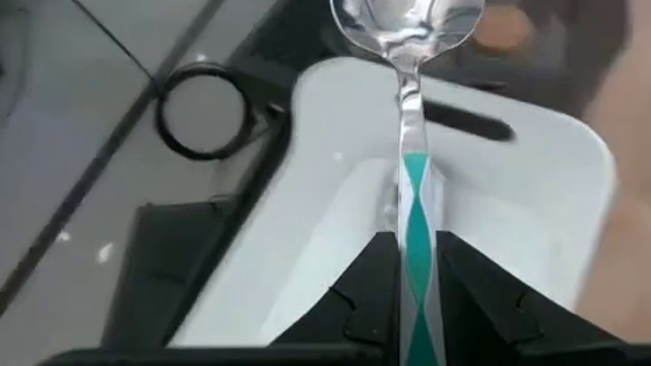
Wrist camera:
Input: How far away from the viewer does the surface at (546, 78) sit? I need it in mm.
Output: 202 millimeters, roughly.
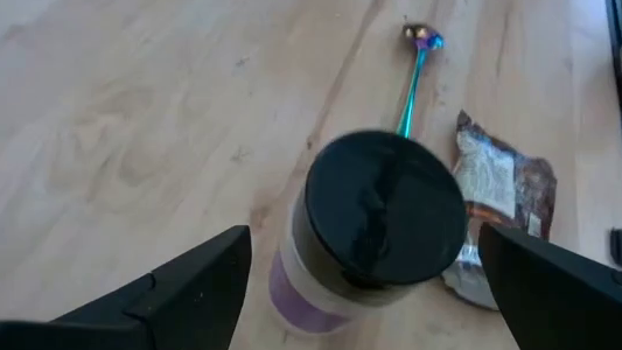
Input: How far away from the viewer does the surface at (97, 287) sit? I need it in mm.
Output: 174 millimeters, roughly.
